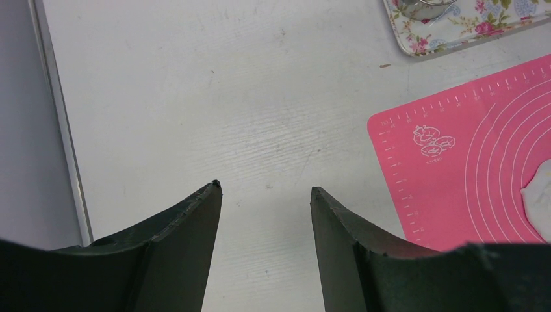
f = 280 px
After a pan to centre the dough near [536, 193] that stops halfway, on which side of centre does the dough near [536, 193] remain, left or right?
Right

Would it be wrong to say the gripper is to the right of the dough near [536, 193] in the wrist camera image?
Yes

